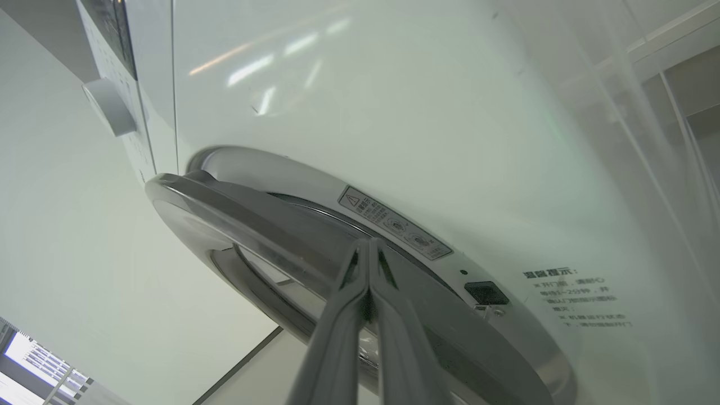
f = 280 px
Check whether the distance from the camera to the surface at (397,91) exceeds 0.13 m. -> no
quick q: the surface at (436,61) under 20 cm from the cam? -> yes
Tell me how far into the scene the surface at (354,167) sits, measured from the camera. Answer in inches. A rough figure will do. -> 5 in
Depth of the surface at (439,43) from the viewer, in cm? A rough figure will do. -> 8 cm
